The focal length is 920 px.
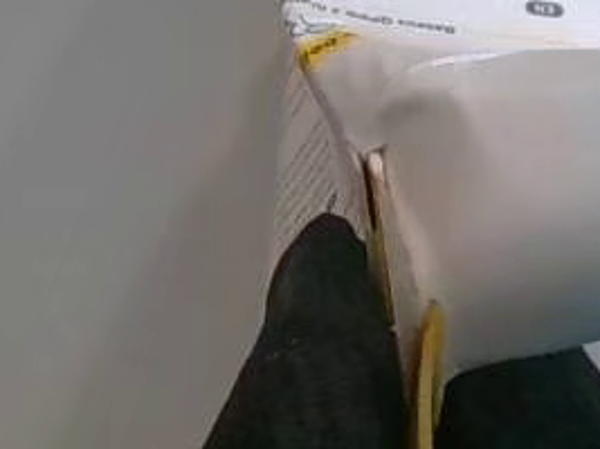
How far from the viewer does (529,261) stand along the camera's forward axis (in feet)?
0.204

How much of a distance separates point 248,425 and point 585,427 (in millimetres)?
24

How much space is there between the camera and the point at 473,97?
6.8 cm

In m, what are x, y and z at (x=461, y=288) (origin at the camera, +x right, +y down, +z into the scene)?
(0.012, 0.005, 0.066)

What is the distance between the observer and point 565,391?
6.6cm

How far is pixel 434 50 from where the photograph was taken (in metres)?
0.101

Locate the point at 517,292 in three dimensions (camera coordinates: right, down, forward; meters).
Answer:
(0.015, 0.005, 0.064)

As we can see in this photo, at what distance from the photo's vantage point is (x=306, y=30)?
0.357ft

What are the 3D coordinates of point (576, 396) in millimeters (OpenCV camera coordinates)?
(20, 13, 66)

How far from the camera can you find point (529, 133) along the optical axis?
0.207ft

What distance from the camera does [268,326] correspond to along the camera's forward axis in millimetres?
75

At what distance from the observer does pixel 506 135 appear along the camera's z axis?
0.064 m

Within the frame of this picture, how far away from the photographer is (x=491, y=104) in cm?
6.6
